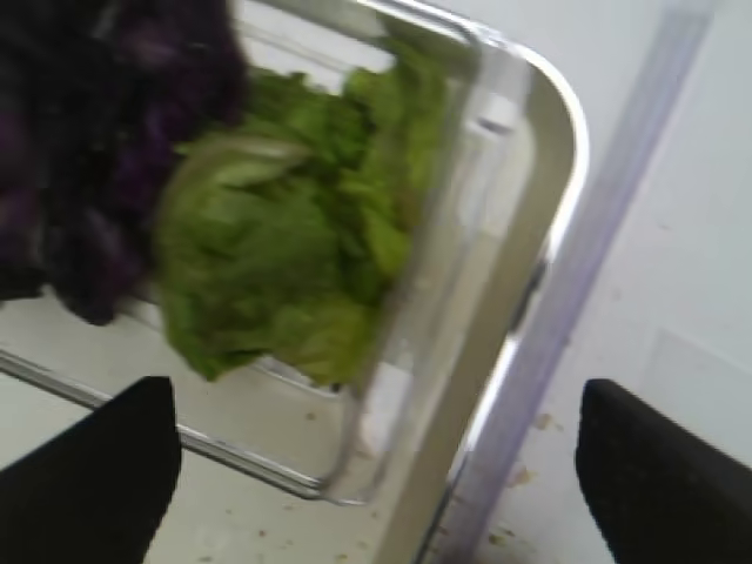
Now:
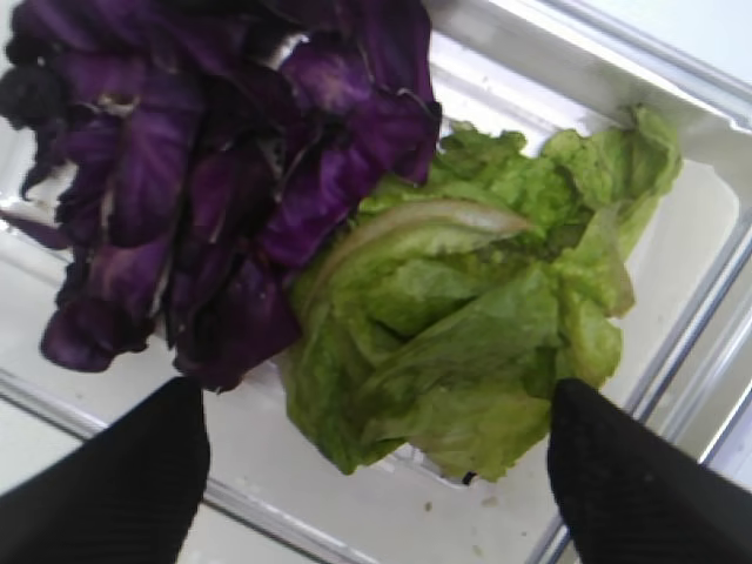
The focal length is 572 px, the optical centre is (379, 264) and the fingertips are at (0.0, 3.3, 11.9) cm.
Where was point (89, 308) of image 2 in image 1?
out of view
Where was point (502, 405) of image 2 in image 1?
[341, 315]
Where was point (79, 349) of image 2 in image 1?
out of view
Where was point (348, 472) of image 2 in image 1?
[211, 380]
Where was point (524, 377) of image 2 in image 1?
[347, 287]
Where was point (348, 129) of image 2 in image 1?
[160, 84]
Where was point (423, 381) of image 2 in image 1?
[268, 299]
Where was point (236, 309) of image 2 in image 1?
[92, 249]
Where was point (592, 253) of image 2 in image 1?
[374, 173]
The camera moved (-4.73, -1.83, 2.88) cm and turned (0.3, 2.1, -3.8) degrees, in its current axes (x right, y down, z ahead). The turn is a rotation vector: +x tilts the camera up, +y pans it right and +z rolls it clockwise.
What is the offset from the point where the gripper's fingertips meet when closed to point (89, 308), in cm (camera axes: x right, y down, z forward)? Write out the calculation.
In image 1: out of view, so can't triangulate
Depth by eye ≈ 15.6 cm
Right of the camera = (x - centre x) · depth / focal length = (89 - 379) · 15.6 / 572 = -7.9 cm
Down from the camera = (y - centre y) · depth / focal length = (308 - 264) · 15.6 / 572 = 1.2 cm
From the fingertips = (right, down, depth) - fingertips = (-7.9, 1.2, 15.6) - (0.0, 3.3, 11.9) = (-7.9, -2.1, 3.7) cm
Would the fingertips close on that exact spot? no
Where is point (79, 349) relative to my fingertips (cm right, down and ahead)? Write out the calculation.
In image 1: out of view, so can't triangulate
Depth by eye ≈ 14.9 cm
Right of the camera = (x - centre x) · depth / focal length = (79 - 379) · 14.9 / 572 = -7.8 cm
Down from the camera = (y - centre y) · depth / focal length = (349 - 264) · 14.9 / 572 = 2.2 cm
From the fingertips = (right, down, depth) - fingertips = (-7.8, 2.2, 14.9) - (0.0, 3.3, 11.9) = (-7.8, -1.1, 3.0) cm
Would the fingertips close on that exact spot? no
